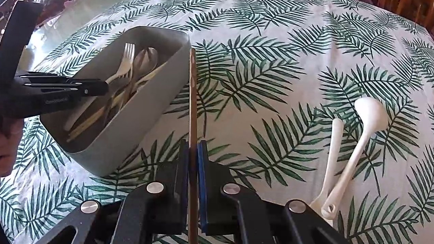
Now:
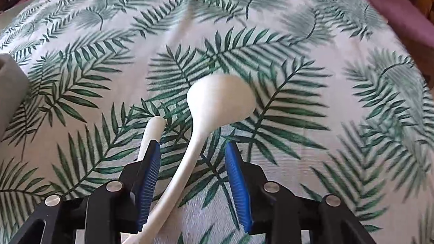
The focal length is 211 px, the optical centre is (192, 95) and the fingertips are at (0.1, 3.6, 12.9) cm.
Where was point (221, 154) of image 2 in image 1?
[371, 149]
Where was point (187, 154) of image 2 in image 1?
[359, 145]
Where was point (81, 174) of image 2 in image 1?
[282, 153]
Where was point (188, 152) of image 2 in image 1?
[360, 144]
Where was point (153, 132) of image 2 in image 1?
[339, 130]
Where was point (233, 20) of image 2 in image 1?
[365, 58]
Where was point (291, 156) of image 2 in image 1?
[402, 158]
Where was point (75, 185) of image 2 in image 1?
[277, 161]
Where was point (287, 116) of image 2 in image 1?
[400, 133]
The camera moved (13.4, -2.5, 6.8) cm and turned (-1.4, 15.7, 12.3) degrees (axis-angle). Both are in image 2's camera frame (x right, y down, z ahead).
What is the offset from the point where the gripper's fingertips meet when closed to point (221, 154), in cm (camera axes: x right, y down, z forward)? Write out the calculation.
Match in image 1: (371, 149)
Lens distortion: too large to triangulate
Estimated depth ≈ 14.6 cm
Right of the camera ≈ 2.1 cm
Down from the camera ≈ 4.2 cm
From the fingertips = (right, down, depth) - fingertips = (2.1, 4.2, 14.6) - (0.1, 3.6, 12.9) = (2.0, 0.6, 1.7) cm
If I closed now, would that point be between the fingertips? maybe
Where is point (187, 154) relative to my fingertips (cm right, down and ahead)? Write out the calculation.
Match in image 1: (359, 145)
Lens distortion: too large to triangulate
Estimated depth ≈ 13.8 cm
Right of the camera ≈ -0.4 cm
Down from the camera ≈ 4.0 cm
From the fingertips = (right, down, depth) - fingertips = (-0.4, 4.0, 13.8) - (0.1, 3.6, 12.9) = (-0.5, 0.4, 0.9) cm
If I closed now, would that point be between the fingertips? maybe
